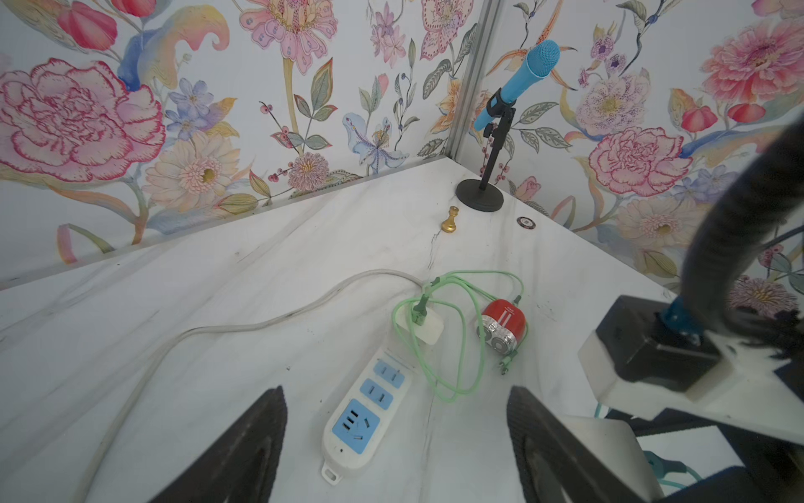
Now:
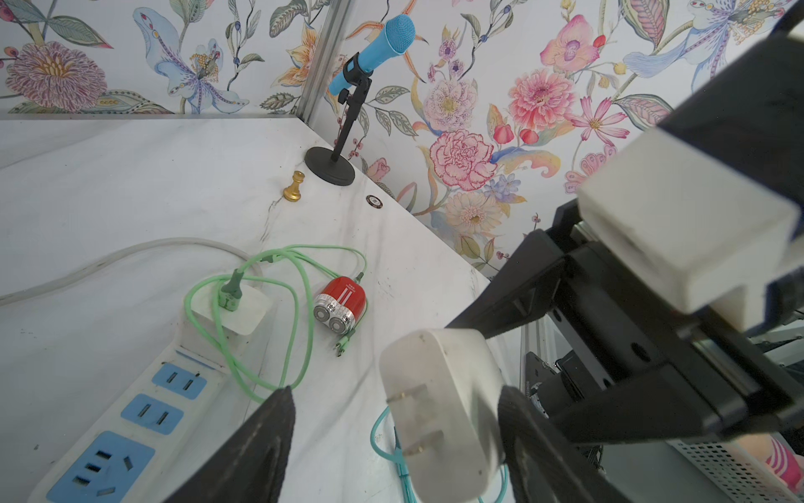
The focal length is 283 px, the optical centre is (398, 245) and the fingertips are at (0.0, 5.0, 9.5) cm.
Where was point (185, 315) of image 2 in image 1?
[392, 326]
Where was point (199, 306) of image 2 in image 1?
[400, 320]
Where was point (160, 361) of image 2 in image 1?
[376, 357]
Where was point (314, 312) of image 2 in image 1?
[477, 332]
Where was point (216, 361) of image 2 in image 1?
[410, 363]
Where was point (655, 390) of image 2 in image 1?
out of view
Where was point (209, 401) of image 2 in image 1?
[407, 392]
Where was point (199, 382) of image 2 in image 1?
[400, 377]
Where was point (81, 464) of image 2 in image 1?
[344, 416]
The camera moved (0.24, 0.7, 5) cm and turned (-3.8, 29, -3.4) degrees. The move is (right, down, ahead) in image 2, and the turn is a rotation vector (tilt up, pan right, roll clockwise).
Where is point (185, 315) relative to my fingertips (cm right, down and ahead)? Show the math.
Same point in image 1: (392, 326)
Lens distortion: small
Without the rotation = (392, 326) rotated by (3.8, -29, 3.4) degrees = (230, 312)
Parallax in x = 230 - 185 = 45 px
Pixels from centre = 230 - 398 = -168 px
Depth = (focal length · move right - pixels from centre · move ahead) / parallax = (283 · 0.24 - (-168) · 5) / 45 = (67.92 - (-840)) / 45 = 907.92 / 45 = 20.2 cm
Right of the camera ≈ -15.2 cm
Down from the camera ≈ 4.7 cm
From the fingertips = (right, down, depth) - fingertips = (-15.2, 4.7, 20.2) - (0.0, 5.0, 9.5) = (-15.2, -0.3, 10.7) cm
Would the fingertips close on that exact spot? no
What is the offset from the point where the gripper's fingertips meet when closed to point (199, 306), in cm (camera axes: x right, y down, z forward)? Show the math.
Same point in image 1: (400, 320)
Lens distortion: small
Without the rotation = (400, 320) rotated by (3.8, -29, 3.4) degrees = (240, 304)
Parallax in x = 240 - 199 = 41 px
Pixels from centre = 240 - 398 = -158 px
Depth = (focal length · move right - pixels from centre · move ahead) / parallax = (283 · 0.24 - (-158) · 5) / 41 = (67.92 - (-790)) / 41 = 857.92 / 41 = 20.9 cm
Right of the camera ≈ -14.7 cm
Down from the camera ≈ 4.2 cm
From the fingertips = (right, down, depth) - fingertips = (-14.7, 4.2, 20.9) - (0.0, 5.0, 9.5) = (-14.7, -0.8, 11.4) cm
Would the fingertips close on that exact spot? no
